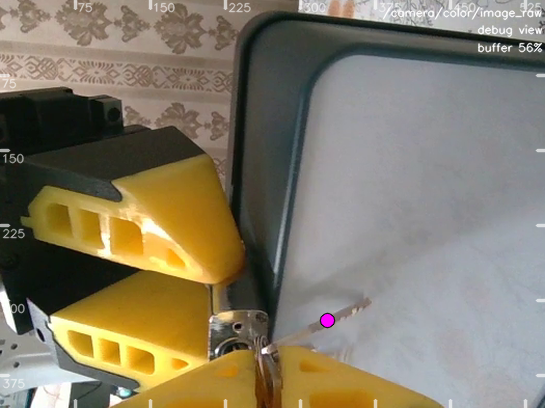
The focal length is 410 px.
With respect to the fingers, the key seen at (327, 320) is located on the right.
